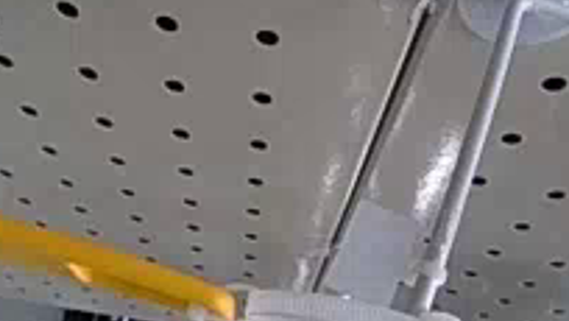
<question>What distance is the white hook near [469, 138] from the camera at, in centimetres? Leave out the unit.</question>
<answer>12.6</answer>
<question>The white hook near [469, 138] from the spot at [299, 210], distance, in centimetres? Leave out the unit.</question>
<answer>14.6</answer>
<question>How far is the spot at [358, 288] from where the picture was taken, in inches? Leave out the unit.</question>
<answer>4.4</answer>
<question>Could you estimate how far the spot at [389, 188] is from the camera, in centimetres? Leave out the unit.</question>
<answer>23.9</answer>
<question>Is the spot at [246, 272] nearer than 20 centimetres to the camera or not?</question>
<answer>No.</answer>
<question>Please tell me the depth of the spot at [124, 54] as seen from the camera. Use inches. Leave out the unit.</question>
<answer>7.4</answer>
